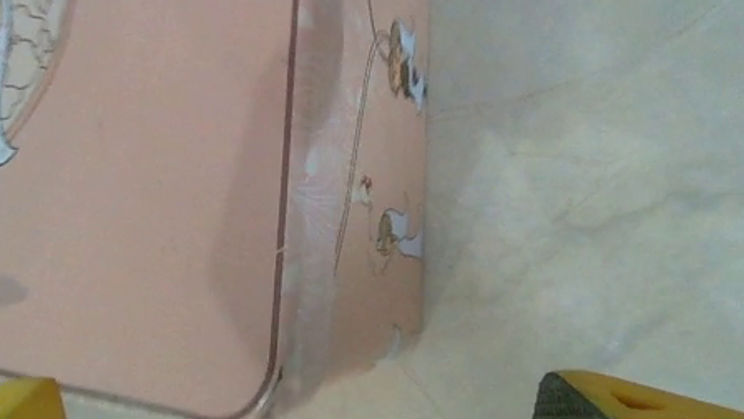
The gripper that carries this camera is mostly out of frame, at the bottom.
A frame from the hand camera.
I'd like the distance from the camera to the pink box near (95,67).
[1] 15.7 cm
[2] 53.7 cm
[3] 29.0 cm
[4] 99.5 cm
1
How much do I need to move up or down, in my own frame, to center the gripper on the pink box?
[1] down 2.4 cm
[2] up 2.4 cm
2
L/R offset to the pink box from the tips?
[1] left 4.9 cm
[2] right 4.9 cm
1
